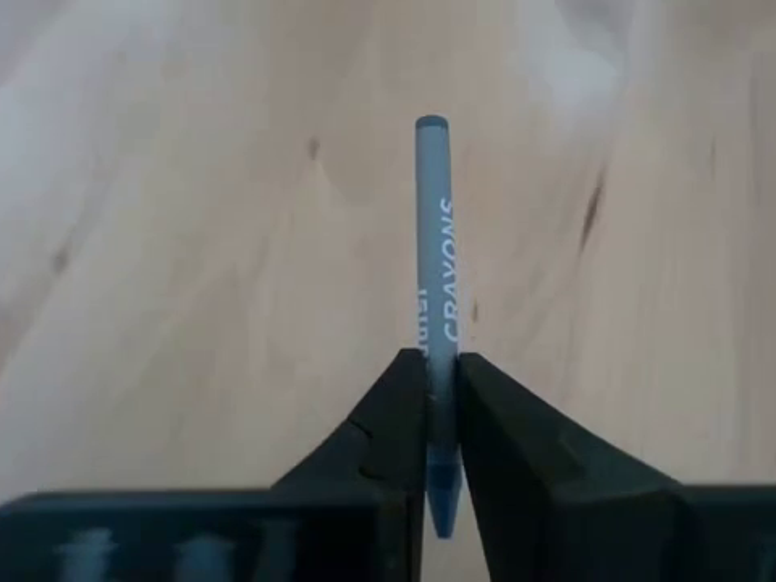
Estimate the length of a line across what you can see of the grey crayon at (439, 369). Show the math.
Real size ≈ 8.5 cm
Endpoints: (432, 115), (445, 537)
Size in the image = sqrt((445 - 432)^2 + (537 - 115)^2) = 422 px
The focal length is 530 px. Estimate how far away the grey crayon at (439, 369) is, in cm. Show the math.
Depth = focal length * real size / size in the image = 530 * 8.5 / 422 = 10.7 cm
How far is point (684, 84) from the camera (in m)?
0.19
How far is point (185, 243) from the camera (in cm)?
14.6
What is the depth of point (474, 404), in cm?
8.9
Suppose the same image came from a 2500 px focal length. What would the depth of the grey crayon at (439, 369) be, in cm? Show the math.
Depth = focal length * real size / size in the image = 2500 * 8.5 / 422 = 50.4 cm
